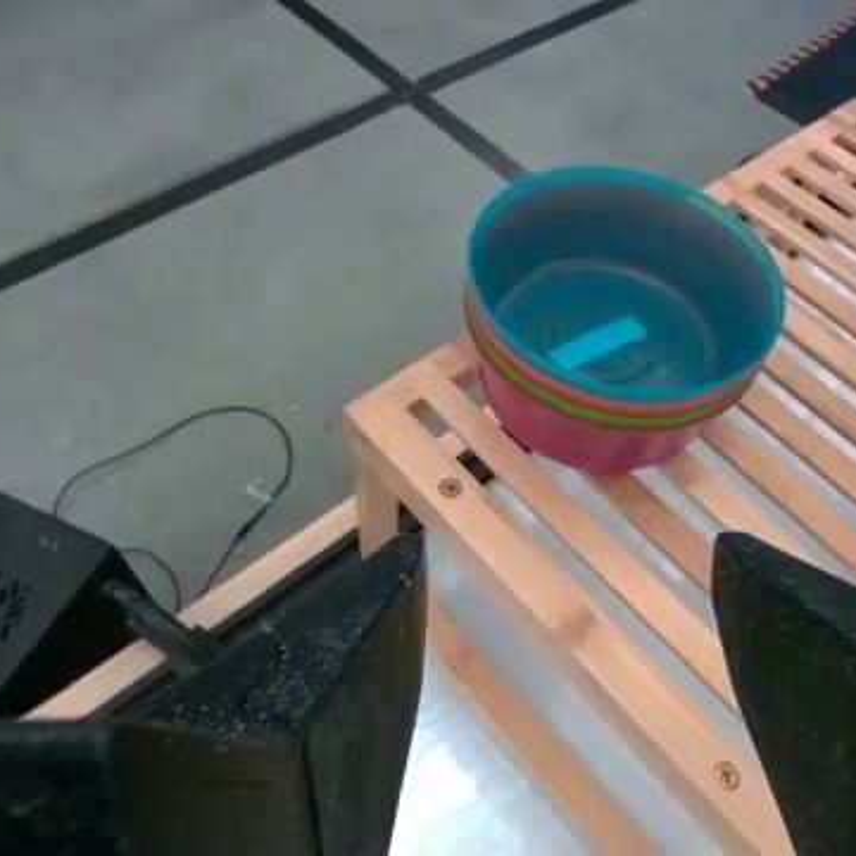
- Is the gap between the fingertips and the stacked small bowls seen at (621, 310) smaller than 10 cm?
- no
